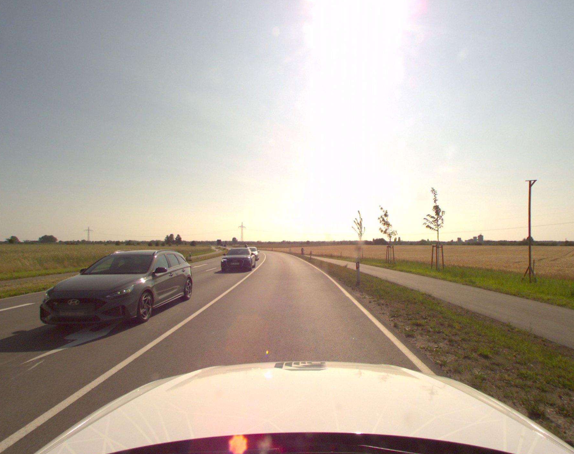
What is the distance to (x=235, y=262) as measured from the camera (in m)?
19.0

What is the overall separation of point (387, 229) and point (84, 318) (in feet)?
93.6

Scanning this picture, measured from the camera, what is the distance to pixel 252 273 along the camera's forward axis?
17186 millimetres

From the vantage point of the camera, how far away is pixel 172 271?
8110mm

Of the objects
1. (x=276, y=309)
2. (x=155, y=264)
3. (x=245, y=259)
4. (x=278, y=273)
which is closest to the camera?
(x=276, y=309)

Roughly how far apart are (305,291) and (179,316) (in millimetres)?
4437

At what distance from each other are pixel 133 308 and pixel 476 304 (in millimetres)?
8553

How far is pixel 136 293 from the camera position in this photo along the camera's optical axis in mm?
6272

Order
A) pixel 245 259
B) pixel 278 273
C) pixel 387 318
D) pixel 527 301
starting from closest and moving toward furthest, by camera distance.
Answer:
pixel 387 318, pixel 527 301, pixel 278 273, pixel 245 259

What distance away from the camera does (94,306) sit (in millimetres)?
5959

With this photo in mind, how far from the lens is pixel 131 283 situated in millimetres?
6319

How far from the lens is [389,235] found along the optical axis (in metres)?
31.6

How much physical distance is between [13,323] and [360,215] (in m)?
37.8

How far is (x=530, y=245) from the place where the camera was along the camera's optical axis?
524 inches

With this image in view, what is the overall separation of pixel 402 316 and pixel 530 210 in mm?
10932

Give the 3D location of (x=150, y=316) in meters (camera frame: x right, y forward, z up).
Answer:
(-2.90, 6.63, -1.88)

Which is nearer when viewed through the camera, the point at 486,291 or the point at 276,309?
the point at 276,309

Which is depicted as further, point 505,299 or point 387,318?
point 505,299

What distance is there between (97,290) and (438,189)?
2060cm

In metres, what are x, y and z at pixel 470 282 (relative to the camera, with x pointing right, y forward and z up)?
(8.14, 13.53, -2.43)

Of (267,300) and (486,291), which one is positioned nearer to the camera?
(267,300)

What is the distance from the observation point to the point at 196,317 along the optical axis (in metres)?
6.76

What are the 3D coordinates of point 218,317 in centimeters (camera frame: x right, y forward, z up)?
(-148, 672, -193)
